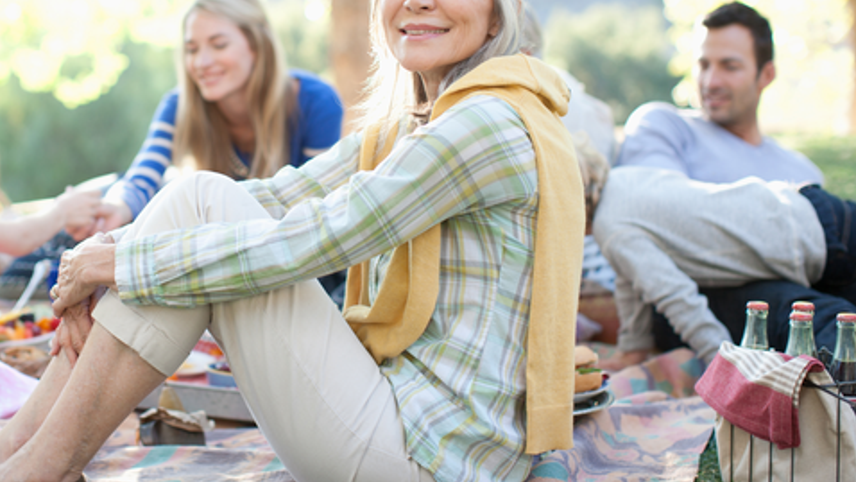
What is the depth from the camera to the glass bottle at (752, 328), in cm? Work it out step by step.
Edge pixels: (758, 301), (754, 349)
Real size parallel to the image plane ≈ 11.0 cm
Size in the image = √((758 − 754)² + (349 − 301)²) = 48 px
Focal length ≈ 1000 px
Depth = focal length × real size / size in the image = 1000 × 11.0 / 48 = 229.2 cm
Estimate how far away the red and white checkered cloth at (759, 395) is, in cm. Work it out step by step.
Edge pixels: (695, 385), (798, 421)
Real size parallel to the image plane ≈ 22.5 cm
Size in the image = √((798 − 695)² + (421 − 385)²) = 109 px
Depth = focal length × real size / size in the image = 1000 × 22.5 / 109 = 206.4 cm
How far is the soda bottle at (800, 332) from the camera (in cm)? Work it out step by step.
Edge pixels: (800, 301), (800, 355)
Real size parallel to the image plane ≈ 11.7 cm
Size in the image = 355 − 301 = 54 px
Depth = focal length × real size / size in the image = 1000 × 11.7 / 54 = 216.7 cm
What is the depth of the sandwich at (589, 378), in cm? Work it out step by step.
Edge pixels: (582, 344), (583, 391)
Real size parallel to the image plane ≈ 11.9 cm
Size in the image = √((583 − 582)² + (391 − 344)²) = 47 px
Depth = focal length × real size / size in the image = 1000 × 11.9 / 47 = 253.2 cm
